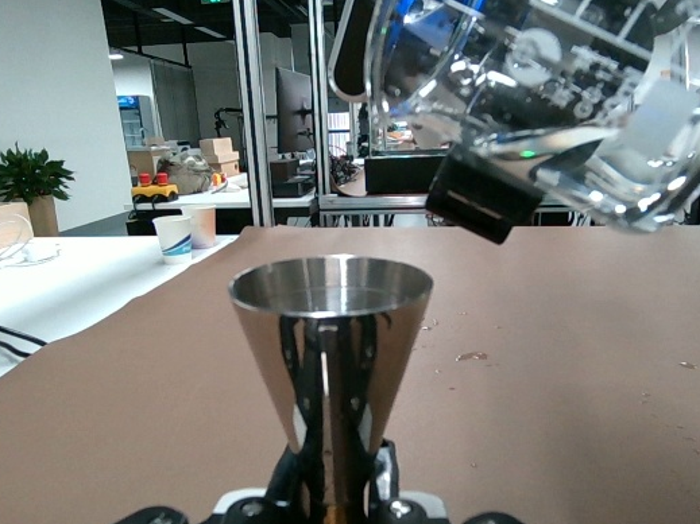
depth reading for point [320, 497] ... 5 in
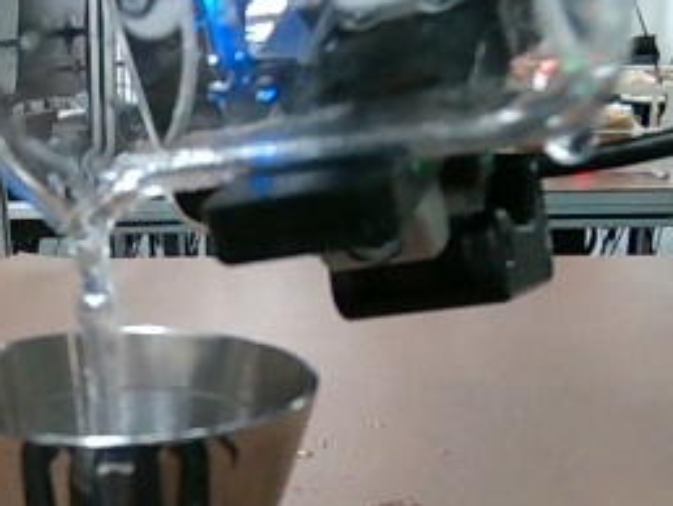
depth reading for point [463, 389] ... 29 in
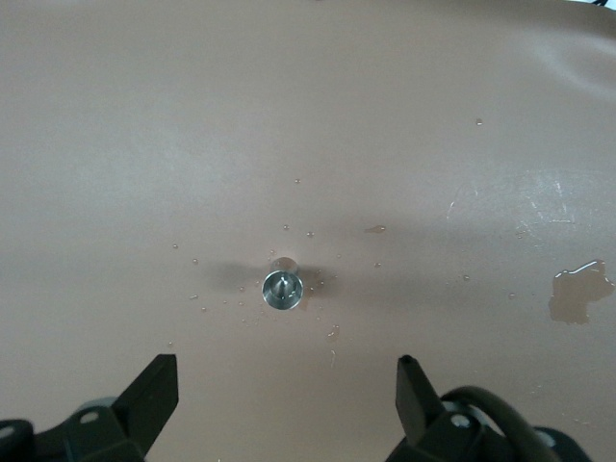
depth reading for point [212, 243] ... 21 in
